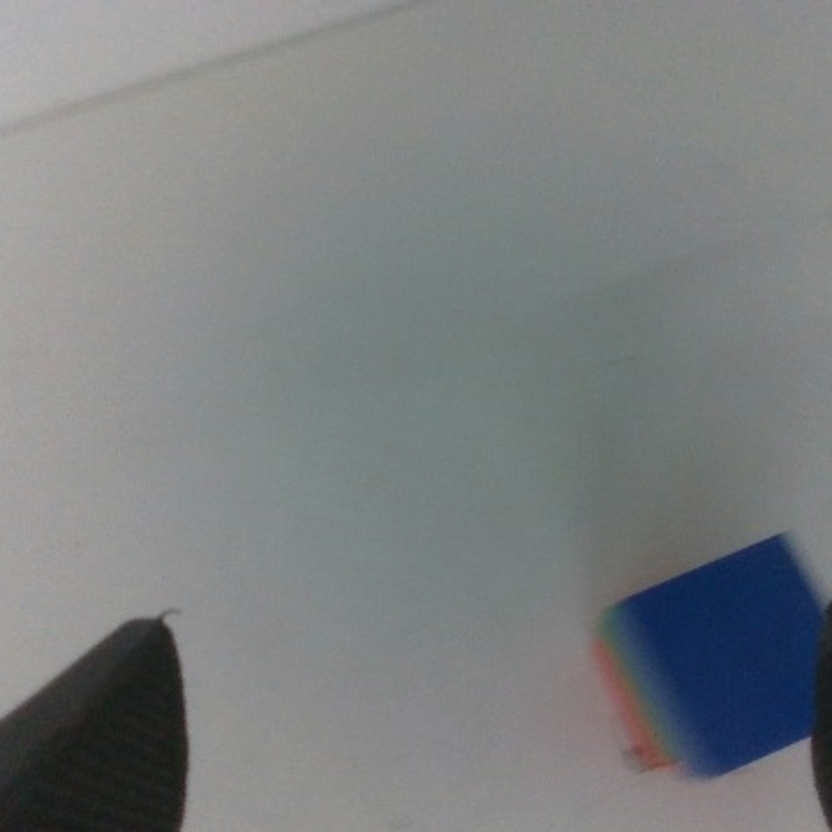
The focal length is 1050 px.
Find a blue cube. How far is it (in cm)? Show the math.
Location: (724, 673)
Edge pixels: (680, 574), (757, 759)
Size in the image = sqrt((757 - 680)**2 + (759 - 574)**2) = 200 px
Physical size ~ 5.0 cm
Distance = focal length * physical size / size in the image = 1050 * 5.0 / 200 = 26.2 cm
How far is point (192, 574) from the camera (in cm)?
44.0
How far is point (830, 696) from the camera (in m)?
0.114
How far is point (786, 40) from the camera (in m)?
0.504
